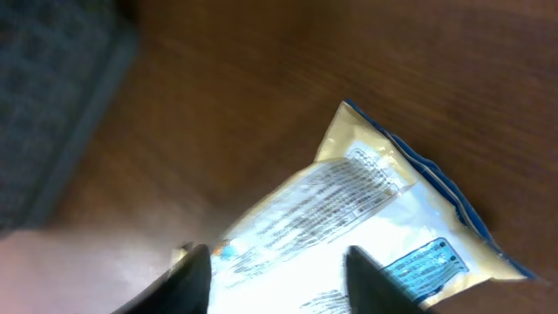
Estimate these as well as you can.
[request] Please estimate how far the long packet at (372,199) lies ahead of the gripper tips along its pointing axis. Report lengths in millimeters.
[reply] Close to 64 mm.
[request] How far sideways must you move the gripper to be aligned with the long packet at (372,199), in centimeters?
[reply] From here, 5.4 cm to the right.
